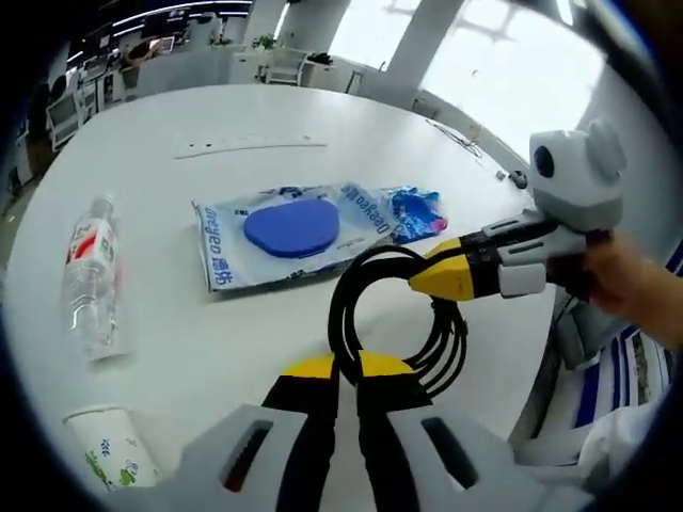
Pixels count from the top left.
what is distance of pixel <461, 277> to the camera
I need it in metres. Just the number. 0.126
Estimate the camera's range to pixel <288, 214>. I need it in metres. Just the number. 0.239
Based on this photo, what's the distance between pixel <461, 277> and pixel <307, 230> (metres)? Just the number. 0.160
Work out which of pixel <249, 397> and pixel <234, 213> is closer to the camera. pixel <249, 397>
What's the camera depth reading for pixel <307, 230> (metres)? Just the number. 0.232
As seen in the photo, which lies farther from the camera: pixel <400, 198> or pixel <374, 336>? pixel <400, 198>
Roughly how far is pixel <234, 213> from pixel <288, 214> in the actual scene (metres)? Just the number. 0.061
